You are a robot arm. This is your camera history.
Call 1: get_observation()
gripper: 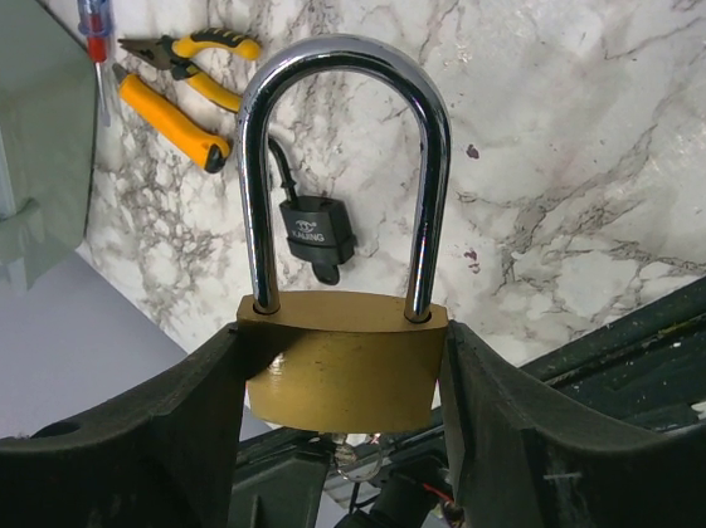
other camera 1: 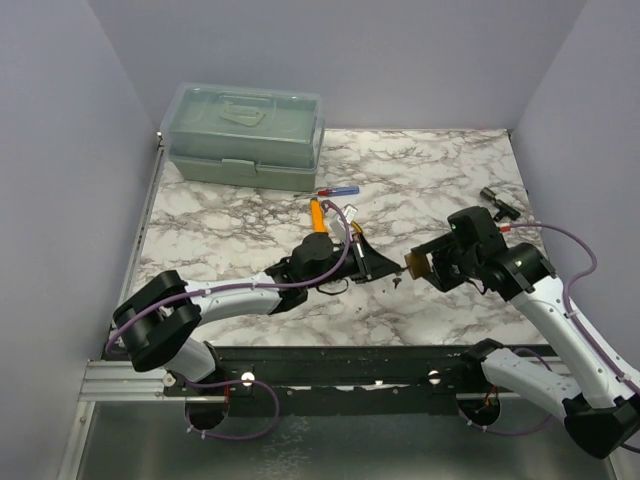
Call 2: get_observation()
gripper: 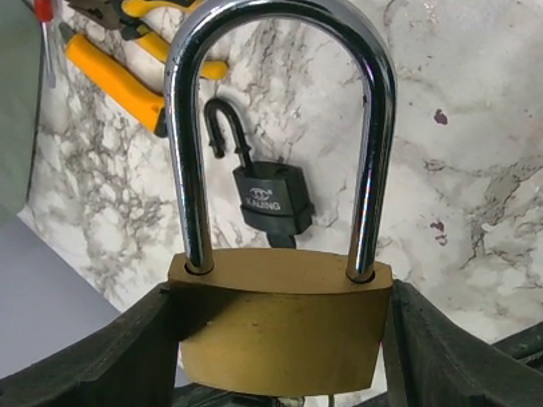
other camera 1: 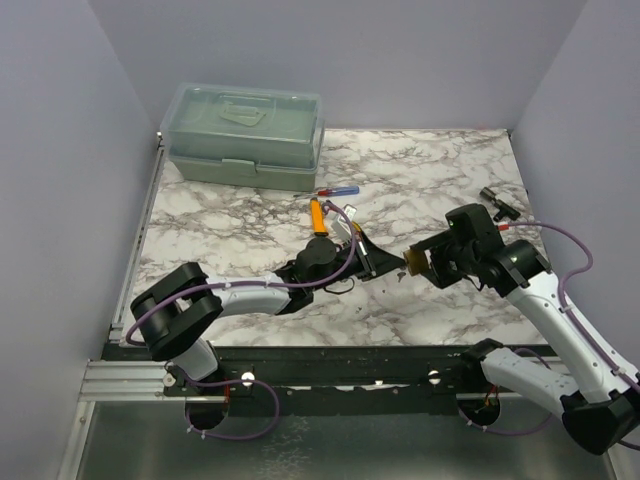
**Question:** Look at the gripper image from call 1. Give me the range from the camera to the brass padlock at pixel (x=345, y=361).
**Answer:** Close to 132 mm.

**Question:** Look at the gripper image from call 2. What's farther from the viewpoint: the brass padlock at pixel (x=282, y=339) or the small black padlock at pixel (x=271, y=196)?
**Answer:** the small black padlock

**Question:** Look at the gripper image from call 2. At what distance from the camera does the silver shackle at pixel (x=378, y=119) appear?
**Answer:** The camera is 104 mm from the silver shackle at pixel (x=378, y=119).

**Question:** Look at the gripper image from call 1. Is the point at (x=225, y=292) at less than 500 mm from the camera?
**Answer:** No.

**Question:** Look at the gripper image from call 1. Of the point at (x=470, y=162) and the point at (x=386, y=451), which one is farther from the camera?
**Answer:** The point at (x=386, y=451) is the farther one.

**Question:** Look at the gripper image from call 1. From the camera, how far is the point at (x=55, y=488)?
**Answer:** Close to 58 mm.

